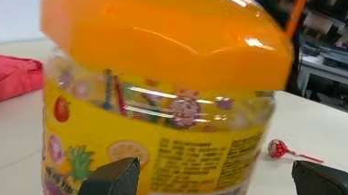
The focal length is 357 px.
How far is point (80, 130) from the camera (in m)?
0.16
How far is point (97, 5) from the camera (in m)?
0.15
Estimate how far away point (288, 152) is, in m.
0.51
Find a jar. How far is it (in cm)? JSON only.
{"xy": [164, 121], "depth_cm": 15.4}
